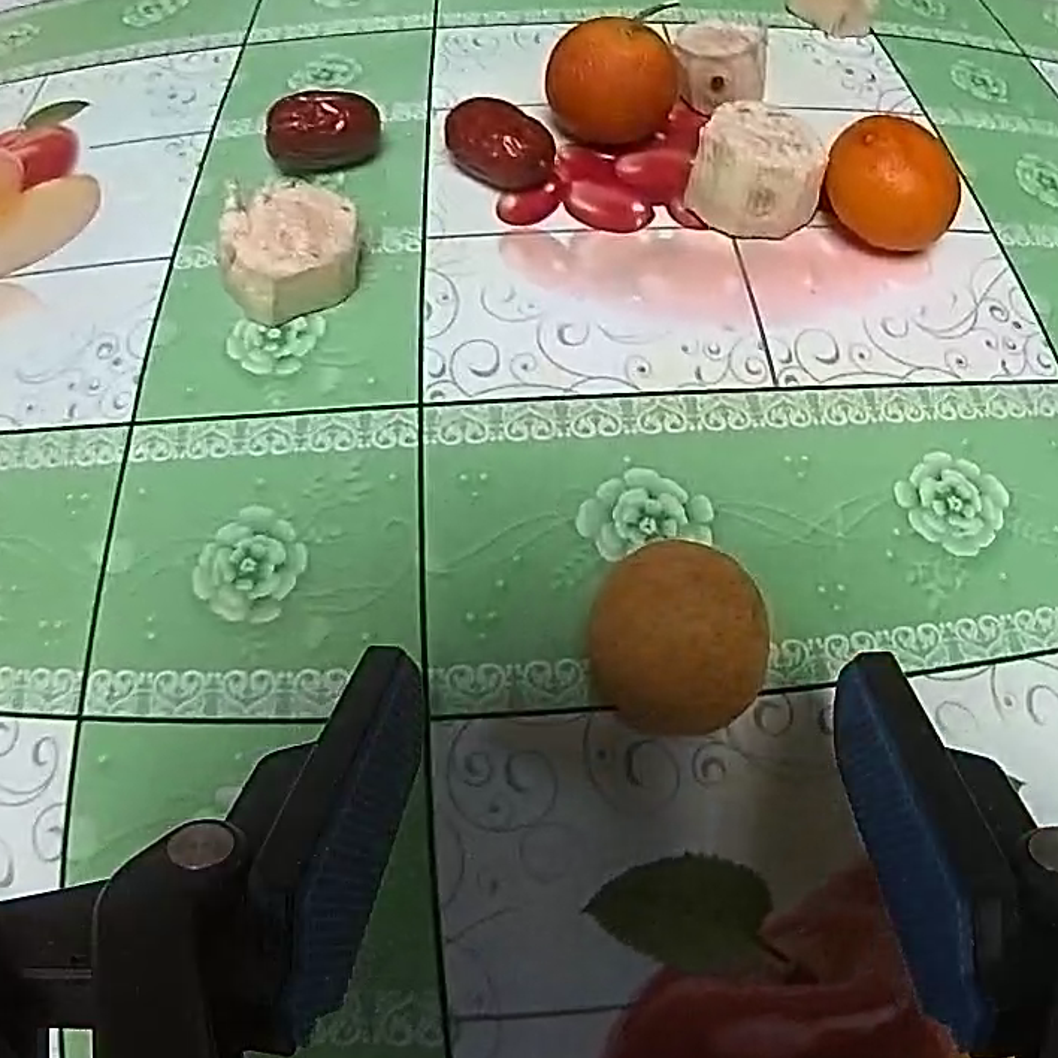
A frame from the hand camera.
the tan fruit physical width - 0.026 m
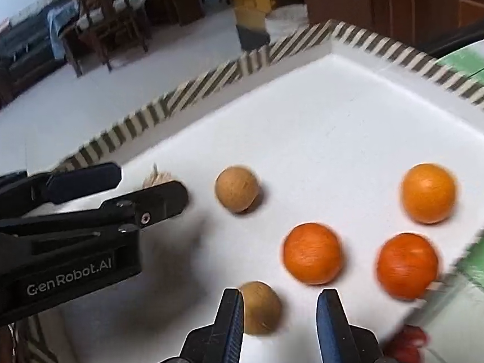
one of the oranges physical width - 0.032 m
